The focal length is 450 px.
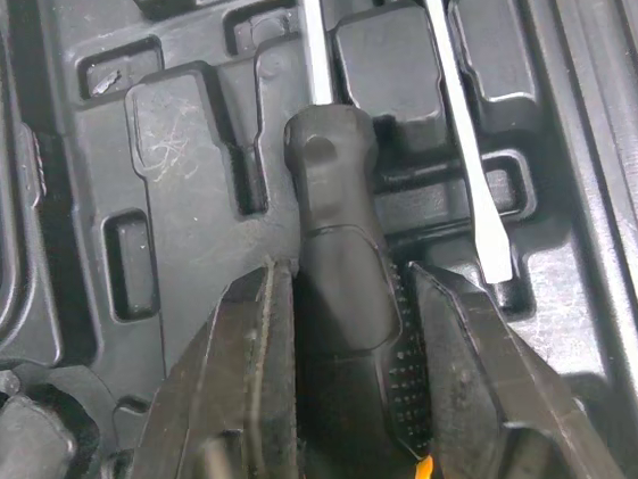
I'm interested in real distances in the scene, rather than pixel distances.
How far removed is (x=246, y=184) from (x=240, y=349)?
0.06 m

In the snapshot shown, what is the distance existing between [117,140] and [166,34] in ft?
0.11

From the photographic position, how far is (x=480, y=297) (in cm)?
7.2

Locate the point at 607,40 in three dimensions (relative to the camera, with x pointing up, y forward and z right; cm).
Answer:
(4.0, 8.7, 5.8)

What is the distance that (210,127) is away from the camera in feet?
0.35

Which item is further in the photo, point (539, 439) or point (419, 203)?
point (419, 203)

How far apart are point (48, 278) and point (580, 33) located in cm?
13.6

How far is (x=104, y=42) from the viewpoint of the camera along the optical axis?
0.424ft

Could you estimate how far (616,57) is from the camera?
86 millimetres

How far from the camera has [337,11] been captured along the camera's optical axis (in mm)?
116

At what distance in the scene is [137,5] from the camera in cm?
12.0

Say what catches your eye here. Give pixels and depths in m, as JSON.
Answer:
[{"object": "screwdriver", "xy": [333, 183], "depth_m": 0.083}]

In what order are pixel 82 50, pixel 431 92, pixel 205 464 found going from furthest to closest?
pixel 82 50 → pixel 431 92 → pixel 205 464

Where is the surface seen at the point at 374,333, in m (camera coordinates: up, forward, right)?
(-0.016, 0.076, 0.009)

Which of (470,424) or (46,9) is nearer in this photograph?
(470,424)

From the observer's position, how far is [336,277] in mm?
80

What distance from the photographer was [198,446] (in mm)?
52

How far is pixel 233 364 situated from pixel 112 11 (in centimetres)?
11.9
